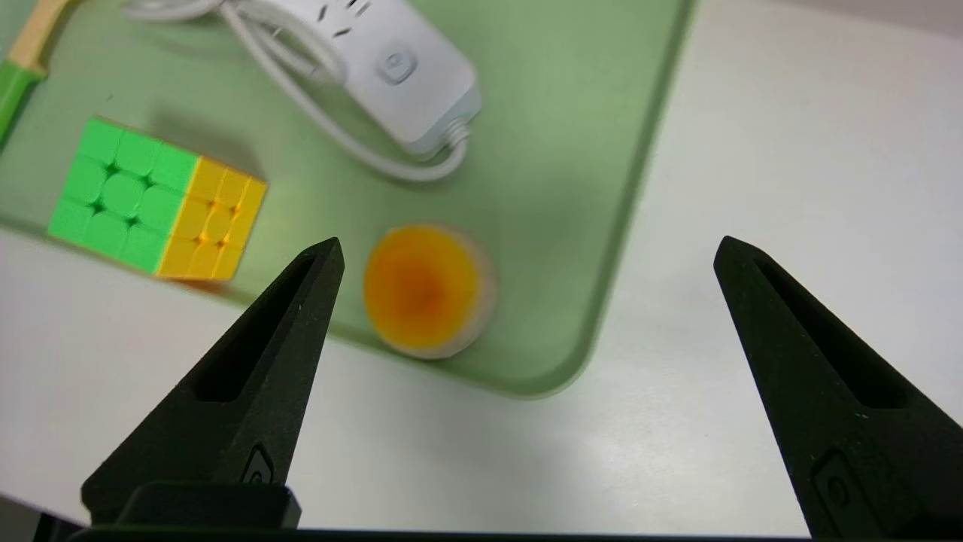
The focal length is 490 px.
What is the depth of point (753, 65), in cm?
24.5
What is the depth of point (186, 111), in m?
0.271
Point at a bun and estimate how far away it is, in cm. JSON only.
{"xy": [424, 289], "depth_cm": 21.9}
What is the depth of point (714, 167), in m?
0.244
